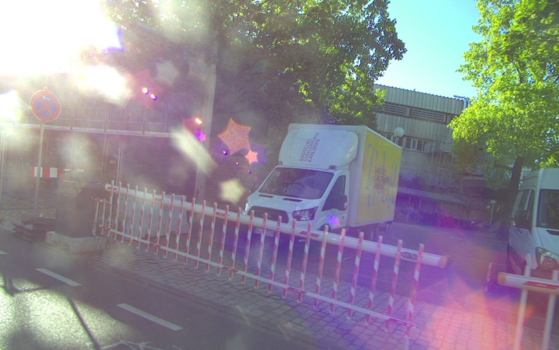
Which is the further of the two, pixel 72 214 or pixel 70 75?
pixel 70 75

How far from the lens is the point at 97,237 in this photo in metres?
6.93

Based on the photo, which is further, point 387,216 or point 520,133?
point 520,133

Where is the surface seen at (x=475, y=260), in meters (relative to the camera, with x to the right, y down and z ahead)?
(6.12, 2.59, 11.53)

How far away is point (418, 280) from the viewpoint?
7.51 metres

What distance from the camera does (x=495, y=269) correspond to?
10.3 m

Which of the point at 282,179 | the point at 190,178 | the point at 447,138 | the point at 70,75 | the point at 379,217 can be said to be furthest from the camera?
the point at 447,138

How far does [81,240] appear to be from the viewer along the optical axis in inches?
268

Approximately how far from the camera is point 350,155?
9.21m

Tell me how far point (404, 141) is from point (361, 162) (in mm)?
39685

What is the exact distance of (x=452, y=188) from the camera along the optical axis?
1687 inches

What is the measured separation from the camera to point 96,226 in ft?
22.4

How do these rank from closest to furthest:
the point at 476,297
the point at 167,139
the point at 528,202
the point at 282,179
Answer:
1. the point at 476,297
2. the point at 528,202
3. the point at 282,179
4. the point at 167,139

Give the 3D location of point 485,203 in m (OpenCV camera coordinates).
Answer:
(23.29, 3.18, 42.02)

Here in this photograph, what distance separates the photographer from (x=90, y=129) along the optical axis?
17837 mm

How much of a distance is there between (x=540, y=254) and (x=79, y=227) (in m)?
8.08

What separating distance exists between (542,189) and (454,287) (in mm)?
2436

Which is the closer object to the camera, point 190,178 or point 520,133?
point 190,178

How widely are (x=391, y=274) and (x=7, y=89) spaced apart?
25.7 metres

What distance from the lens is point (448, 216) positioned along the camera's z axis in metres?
37.6

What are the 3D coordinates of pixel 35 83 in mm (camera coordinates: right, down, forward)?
(-14409, -5147, 21922)

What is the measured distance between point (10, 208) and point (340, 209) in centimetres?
1008

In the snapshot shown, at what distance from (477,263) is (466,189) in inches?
1578
